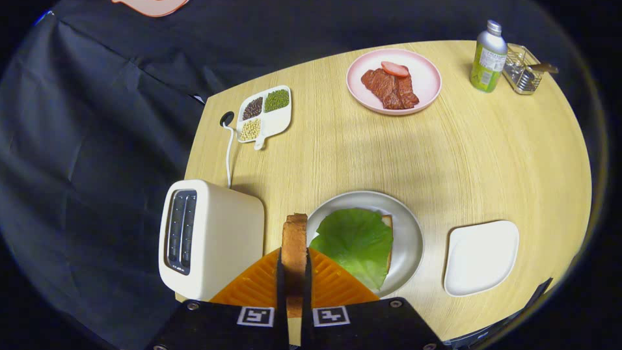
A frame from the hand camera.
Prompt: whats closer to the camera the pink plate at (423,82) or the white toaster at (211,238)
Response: The white toaster

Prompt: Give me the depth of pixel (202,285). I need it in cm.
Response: 22.9 centimetres

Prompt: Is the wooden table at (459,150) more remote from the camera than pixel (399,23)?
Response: No

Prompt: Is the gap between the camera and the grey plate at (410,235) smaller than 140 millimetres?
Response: No

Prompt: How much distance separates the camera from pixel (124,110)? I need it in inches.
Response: 25.4 inches

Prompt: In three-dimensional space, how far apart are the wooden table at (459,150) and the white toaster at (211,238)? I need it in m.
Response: 0.432 metres

